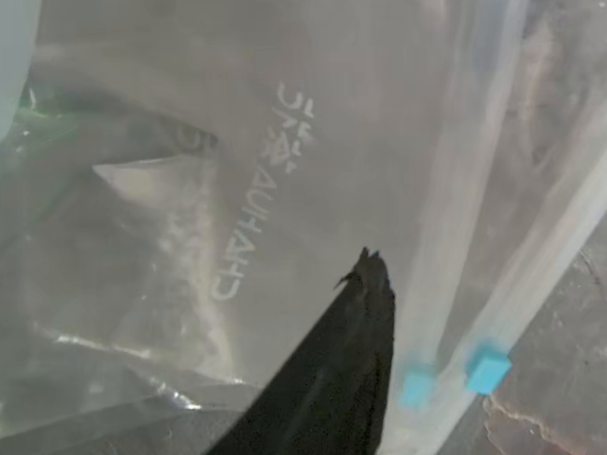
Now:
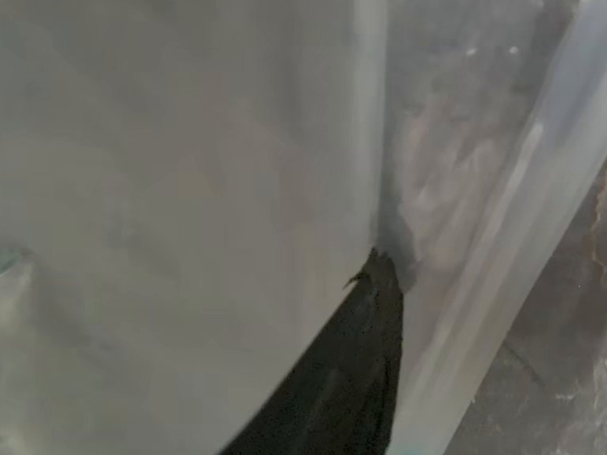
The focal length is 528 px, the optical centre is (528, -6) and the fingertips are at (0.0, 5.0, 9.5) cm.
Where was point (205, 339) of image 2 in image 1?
[342, 221]
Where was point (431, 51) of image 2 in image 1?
[559, 5]
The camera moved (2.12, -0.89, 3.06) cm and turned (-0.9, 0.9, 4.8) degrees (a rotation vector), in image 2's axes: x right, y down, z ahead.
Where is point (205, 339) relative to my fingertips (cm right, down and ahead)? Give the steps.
In image 1: (342, 221)
Lens distortion: small
Without the rotation = (342, 221) rotated by (0.9, -0.9, -4.8) degrees = (353, 227)
Shift in x = 353 − 205 = 148 px
Pixels from centre = 353 − 528 = -175 px
Depth = (focal length × move right − pixels from centre × move ahead) ÷ shift = (528 × 2.12 − (-175) × 3.06) ÷ 148 = (1119.36 − (-535.5)) ÷ 148 = 1654.86 ÷ 148 = 11.2 cm
Right of the camera ≈ -6.9 cm
Down from the camera ≈ 6.9 cm
Offset = (right, down, depth) − fingertips = (-6.9, 6.9, 11.2) − (0.0, 5.0, 9.5) = (-6.9, 1.9, 1.7) cm
Between the fingers? no
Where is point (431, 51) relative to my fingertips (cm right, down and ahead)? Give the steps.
In image 1: (559, 5)
Lens distortion: small
Without the rotation = (559, 5) rotated by (0.9, -0.9, -4.8) degrees = (551, -6)
Shift in x = 551 − 431 = 120 px
Pixels from centre = 551 − 528 = 23 px
Depth = (focal length × move right − pixels from centre × move ahead) ÷ shift = (528 × 2.12 − 23 × 3.06) ÷ 120 = (1119.36 − 70.38) ÷ 120 = 1048.98 ÷ 120 = 8.7 cm
Right of the camera = (x − centre x) × depth ÷ focal length = (431 − 528) × 8.7 ÷ 528 = -1.6 cm
Down from the camera = (y − centre y) × depth ÷ focal length = (51 − (-6)) × 8.7 ÷ 528 = 0.9 cm
Offset = (right, down, depth) − fingertips = (-1.6, 0.9, 8.7) − (0.0, 5.0, 9.5) = (-1.6, -4.1, -0.8) cm
Between the fingers? no
